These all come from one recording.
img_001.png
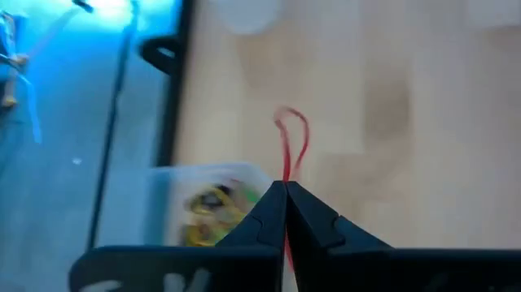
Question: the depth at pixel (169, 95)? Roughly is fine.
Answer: 38 cm.

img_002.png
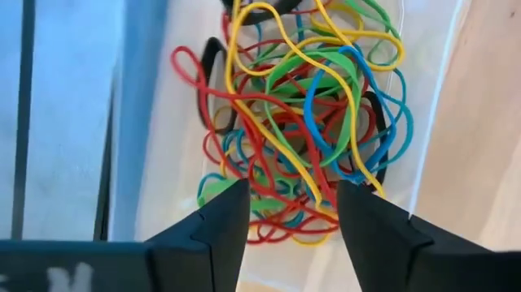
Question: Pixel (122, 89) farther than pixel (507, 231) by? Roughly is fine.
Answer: 3 cm.

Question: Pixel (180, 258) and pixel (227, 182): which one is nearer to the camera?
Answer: Pixel (180, 258).

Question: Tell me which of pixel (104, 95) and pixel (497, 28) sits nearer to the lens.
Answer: Pixel (497, 28).

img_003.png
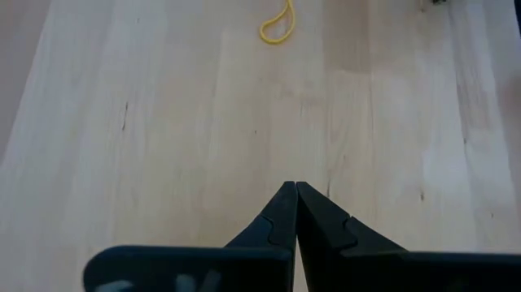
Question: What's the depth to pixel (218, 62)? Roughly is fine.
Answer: 23 cm.

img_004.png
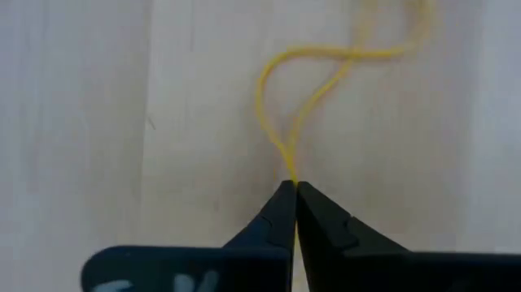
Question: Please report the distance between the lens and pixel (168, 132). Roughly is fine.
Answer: 11 cm.

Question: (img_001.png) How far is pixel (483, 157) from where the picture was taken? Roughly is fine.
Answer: 22 cm.

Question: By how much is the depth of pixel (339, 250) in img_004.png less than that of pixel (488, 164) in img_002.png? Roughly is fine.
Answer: 10 cm.

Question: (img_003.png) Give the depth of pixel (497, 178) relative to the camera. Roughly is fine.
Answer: 24 cm.

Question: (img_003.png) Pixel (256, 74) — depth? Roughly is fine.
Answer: 23 cm.

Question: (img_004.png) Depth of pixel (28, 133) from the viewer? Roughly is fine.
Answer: 12 cm.

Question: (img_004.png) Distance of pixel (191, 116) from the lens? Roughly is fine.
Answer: 11 cm.

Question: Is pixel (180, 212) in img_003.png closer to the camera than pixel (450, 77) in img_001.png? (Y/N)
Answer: Y.

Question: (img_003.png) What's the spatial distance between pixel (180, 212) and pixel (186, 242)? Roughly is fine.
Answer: 2 cm.

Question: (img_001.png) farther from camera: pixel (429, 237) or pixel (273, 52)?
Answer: Pixel (273, 52).

